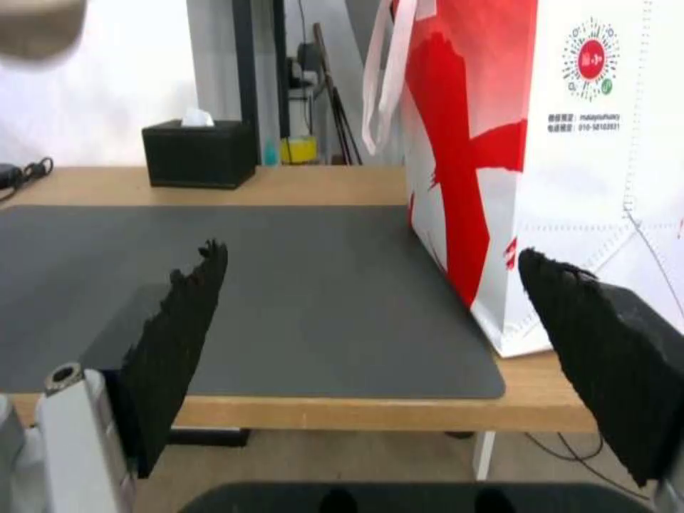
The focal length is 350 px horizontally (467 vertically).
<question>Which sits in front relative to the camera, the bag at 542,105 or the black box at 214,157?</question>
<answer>The bag.</answer>
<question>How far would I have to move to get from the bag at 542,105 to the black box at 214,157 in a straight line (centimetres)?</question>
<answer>Approx. 62.1 centimetres.</answer>
